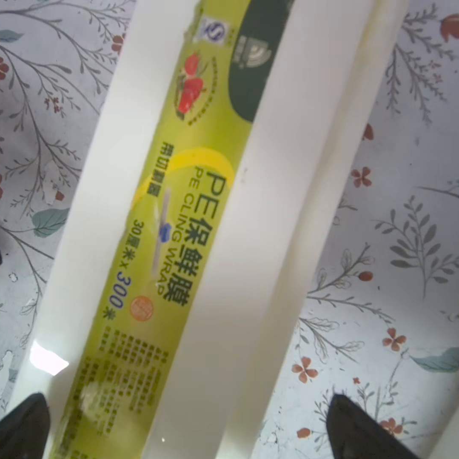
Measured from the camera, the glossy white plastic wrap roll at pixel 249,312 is 0.092 meters away.
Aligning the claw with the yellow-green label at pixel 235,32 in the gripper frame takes 0.014 meters right and 0.105 meters up.
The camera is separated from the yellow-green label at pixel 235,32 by 0.092 meters.
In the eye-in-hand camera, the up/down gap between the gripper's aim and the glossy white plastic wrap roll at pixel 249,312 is 0.030 meters up.
